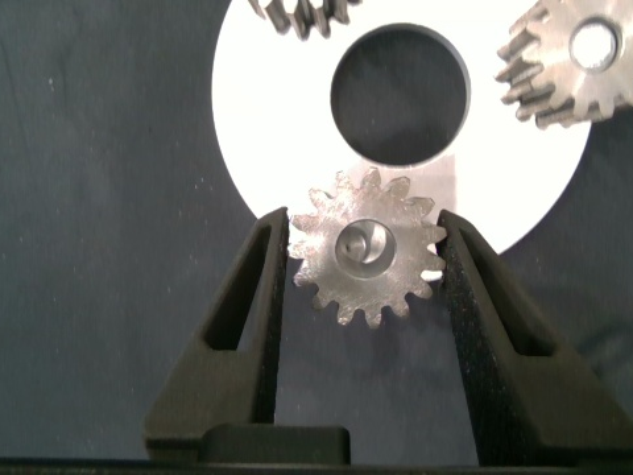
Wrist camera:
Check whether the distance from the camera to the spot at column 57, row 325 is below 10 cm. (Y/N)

N

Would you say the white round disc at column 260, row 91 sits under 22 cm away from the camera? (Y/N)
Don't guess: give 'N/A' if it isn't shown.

Y

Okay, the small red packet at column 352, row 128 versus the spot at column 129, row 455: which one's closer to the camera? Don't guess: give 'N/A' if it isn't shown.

N/A

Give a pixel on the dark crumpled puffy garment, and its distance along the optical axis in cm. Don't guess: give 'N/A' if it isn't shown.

N/A

